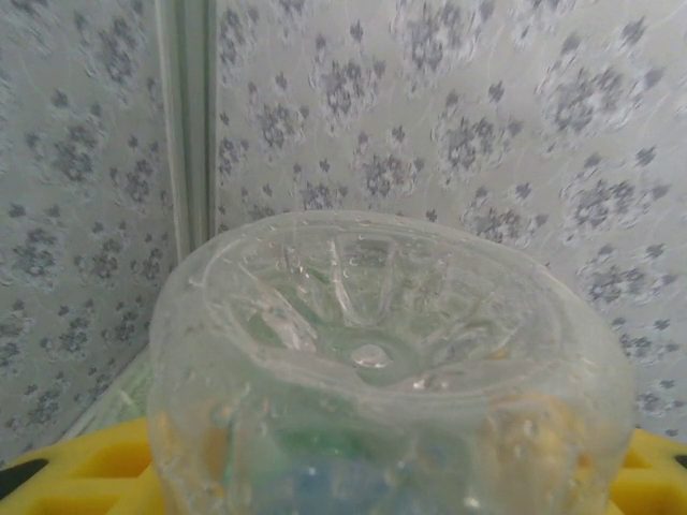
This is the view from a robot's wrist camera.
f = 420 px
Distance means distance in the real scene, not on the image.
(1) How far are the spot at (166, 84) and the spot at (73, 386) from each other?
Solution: 34.8 centimetres
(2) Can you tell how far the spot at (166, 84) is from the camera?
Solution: 38.0 centimetres
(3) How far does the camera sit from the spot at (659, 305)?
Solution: 37.1 centimetres
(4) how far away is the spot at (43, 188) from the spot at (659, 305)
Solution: 52.0 centimetres
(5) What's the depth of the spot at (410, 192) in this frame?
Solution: 39.8 centimetres
